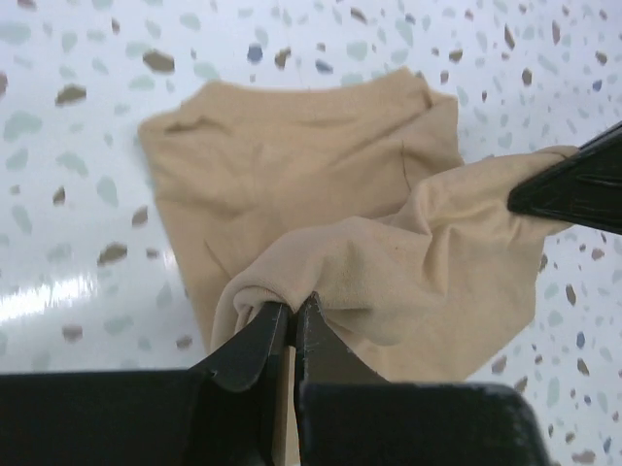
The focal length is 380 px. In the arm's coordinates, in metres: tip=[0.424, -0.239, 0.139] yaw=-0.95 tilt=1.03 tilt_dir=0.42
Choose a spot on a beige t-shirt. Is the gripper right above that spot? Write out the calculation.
Beige t-shirt: at (292, 166)
Spot straight below the gripper: (246, 297)
Gap right in the picture ≈ 0.031 m
Gap up in the picture ≈ 0.098 m
Picture right, in the arm's axes = (cos(yaw), sin(yaw)) = (cos(-0.95), sin(-0.95)) = (0.582, -0.813)
Picture up, in the arm's axes = (-sin(yaw), cos(yaw)) = (0.813, 0.582)
Move = gap right · picture right + gap up · picture up = 0.031 · (0.582, -0.813) + 0.098 · (0.813, 0.582) = (0.098, 0.032) m
Goal = tip + move = (0.424, -0.239) + (0.098, 0.032) = (0.522, -0.207) m
Distance to move = √(0.098² + 0.032²) = 0.103 m
Lined up (within 0.02 m)? 0.103 ≥ 0.02, so no
